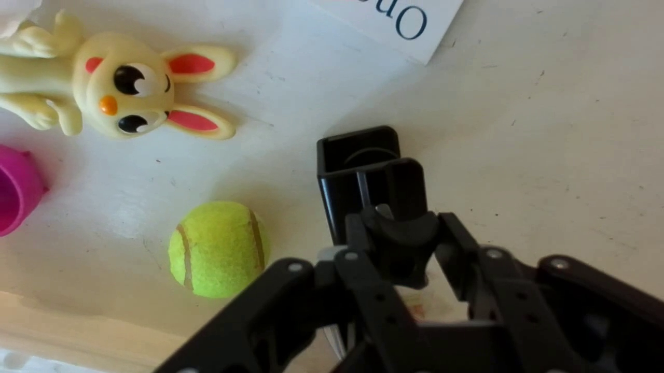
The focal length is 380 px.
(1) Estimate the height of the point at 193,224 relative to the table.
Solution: 4.4cm
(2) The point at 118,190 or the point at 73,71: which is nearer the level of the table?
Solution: The point at 118,190
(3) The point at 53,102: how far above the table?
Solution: 3.3cm
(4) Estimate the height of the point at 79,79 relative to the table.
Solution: 4.2cm
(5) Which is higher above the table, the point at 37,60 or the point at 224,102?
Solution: The point at 37,60
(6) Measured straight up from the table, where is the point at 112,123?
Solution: 4.1cm
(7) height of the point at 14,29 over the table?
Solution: 4.4cm
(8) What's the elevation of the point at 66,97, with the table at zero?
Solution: 3.4cm
